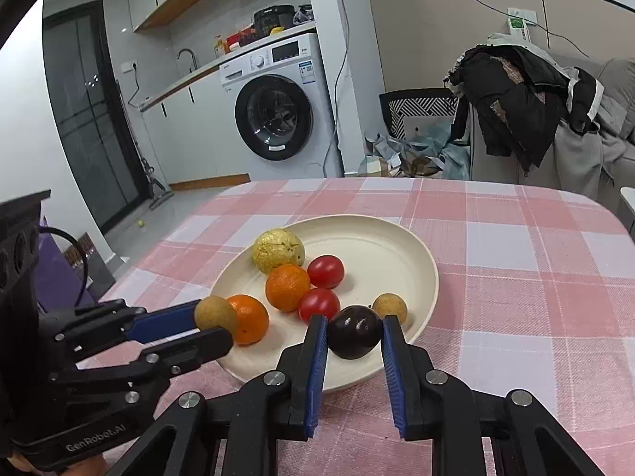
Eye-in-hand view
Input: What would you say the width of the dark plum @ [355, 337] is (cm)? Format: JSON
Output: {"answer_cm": 2.8}
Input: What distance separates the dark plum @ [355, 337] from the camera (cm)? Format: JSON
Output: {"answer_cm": 12.5}
